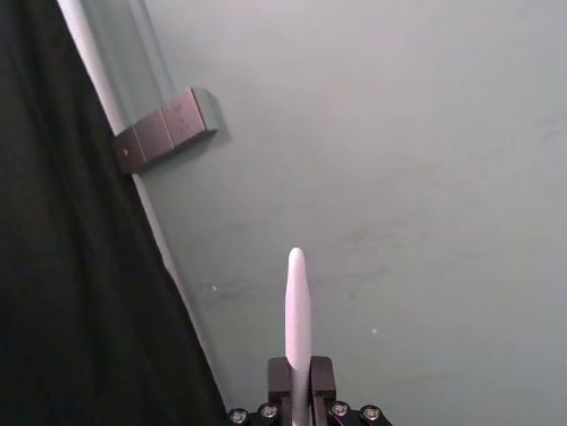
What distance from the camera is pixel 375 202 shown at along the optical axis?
0.744 m

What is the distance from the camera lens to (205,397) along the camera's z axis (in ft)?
3.166

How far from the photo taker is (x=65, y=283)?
911mm

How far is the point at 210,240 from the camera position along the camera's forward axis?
94.4 cm

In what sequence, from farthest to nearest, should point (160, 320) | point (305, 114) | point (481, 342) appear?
1. point (160, 320)
2. point (305, 114)
3. point (481, 342)

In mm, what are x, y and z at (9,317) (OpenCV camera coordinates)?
(-531, 203, 848)

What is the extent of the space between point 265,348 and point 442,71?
0.620m

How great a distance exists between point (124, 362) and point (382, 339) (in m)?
0.543

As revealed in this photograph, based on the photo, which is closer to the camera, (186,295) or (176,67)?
(176,67)

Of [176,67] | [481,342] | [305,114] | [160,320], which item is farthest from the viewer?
[160,320]

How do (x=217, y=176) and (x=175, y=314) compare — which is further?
(x=175, y=314)

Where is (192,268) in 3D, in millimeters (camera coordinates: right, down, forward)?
(-202, 123, 990)

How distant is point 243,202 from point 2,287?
0.496m

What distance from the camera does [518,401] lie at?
0.695m

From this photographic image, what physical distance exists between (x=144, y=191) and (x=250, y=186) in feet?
0.967

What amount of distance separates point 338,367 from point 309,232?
26.2 centimetres

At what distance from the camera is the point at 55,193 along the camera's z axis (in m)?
0.924

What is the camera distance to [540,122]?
60.7 cm

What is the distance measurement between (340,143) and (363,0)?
0.224m

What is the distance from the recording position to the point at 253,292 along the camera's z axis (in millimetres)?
914

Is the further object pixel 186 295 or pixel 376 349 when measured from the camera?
pixel 186 295

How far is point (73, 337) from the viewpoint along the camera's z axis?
904mm

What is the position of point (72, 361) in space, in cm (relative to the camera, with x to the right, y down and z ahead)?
(-43.1, 30.3, 89.8)
